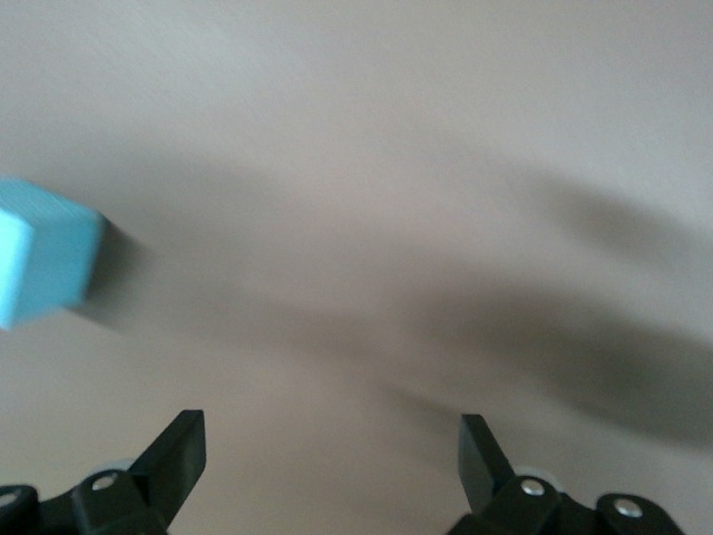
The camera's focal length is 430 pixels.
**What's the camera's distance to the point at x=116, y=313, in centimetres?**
28.2cm

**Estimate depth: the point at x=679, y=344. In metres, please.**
0.259m

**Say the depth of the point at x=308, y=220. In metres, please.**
0.261m

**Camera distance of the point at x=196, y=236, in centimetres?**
26.8cm

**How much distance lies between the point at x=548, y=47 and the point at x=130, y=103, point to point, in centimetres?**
24.1cm

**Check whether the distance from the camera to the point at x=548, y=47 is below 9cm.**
nope

